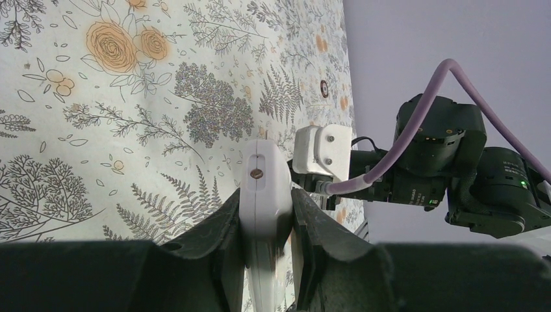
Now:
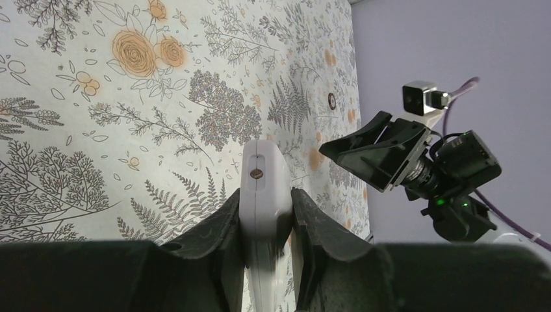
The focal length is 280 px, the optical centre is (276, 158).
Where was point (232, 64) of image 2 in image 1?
[220, 54]
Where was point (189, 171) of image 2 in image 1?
[178, 171]
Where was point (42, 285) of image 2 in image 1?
on the gripper
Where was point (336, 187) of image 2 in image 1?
hidden
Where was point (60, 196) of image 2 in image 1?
[36, 208]
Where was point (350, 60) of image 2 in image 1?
[342, 45]
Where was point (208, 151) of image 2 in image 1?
[197, 148]
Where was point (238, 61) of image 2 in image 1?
[226, 51]
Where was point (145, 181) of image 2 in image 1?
[132, 184]
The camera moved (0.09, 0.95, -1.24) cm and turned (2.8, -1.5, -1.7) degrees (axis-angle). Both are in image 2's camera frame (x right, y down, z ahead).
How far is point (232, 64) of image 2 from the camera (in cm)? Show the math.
Match in image 1: (220, 54)
Lens distortion: small
With the camera's turn undone = (220, 54) rotated by (-2.8, 1.5, 1.7) degrees = (231, 68)
Shift in y = 68 - 64 = 4 px, too small to triangulate
Estimated depth ~ 34.9 cm
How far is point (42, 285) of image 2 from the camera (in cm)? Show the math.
Match in image 1: it moves with the camera, so can't triangulate
Estimated depth ~ 3.1 cm
